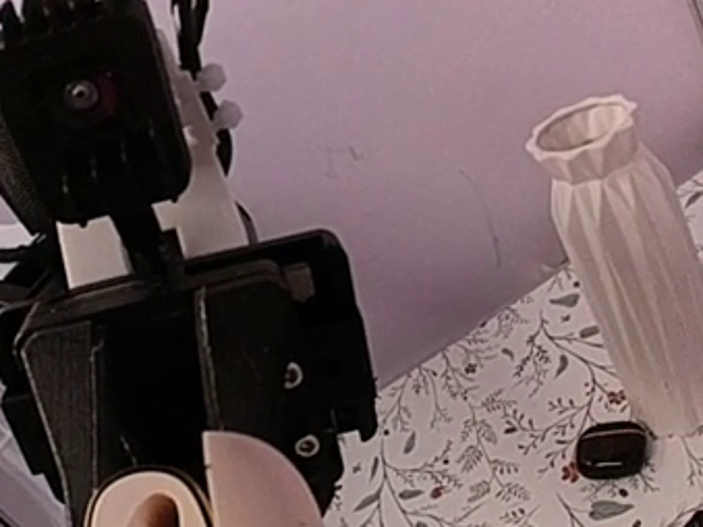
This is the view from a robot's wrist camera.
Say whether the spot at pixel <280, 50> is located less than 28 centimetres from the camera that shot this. nope
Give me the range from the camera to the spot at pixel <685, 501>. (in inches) 17 inches
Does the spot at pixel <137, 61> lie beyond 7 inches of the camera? nope
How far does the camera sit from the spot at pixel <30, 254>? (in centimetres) 32 centimetres
